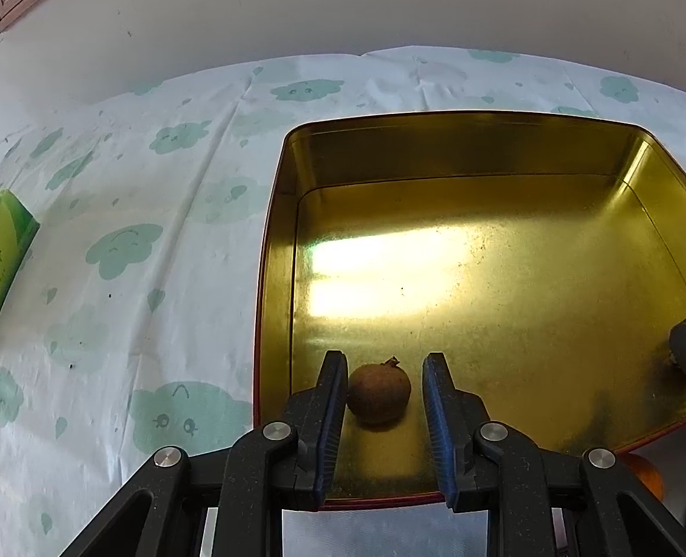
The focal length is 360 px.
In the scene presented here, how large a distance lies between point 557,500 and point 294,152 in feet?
0.615

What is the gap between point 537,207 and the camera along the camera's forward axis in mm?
196

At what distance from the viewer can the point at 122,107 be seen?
0.350 meters

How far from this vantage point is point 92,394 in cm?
16.1

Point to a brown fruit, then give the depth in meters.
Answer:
[379, 394], 0.134 meters

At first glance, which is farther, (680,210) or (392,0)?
(392,0)

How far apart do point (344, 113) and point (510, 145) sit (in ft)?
0.467

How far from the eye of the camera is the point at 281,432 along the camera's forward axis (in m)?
0.076

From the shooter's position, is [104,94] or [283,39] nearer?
[283,39]

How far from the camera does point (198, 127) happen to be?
0.289m

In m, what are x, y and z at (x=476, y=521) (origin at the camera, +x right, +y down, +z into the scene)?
(0.050, 0.098, 0.114)

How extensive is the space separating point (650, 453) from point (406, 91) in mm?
316

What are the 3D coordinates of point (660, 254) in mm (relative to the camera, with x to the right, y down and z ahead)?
(201, -14, 166)

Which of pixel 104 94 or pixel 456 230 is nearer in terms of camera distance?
pixel 456 230

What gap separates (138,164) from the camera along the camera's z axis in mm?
273

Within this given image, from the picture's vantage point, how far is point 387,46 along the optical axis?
0.438m

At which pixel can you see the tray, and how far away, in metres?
[275, 246], 0.151 metres

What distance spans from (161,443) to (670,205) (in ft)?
1.042

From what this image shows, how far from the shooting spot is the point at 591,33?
0.354 metres
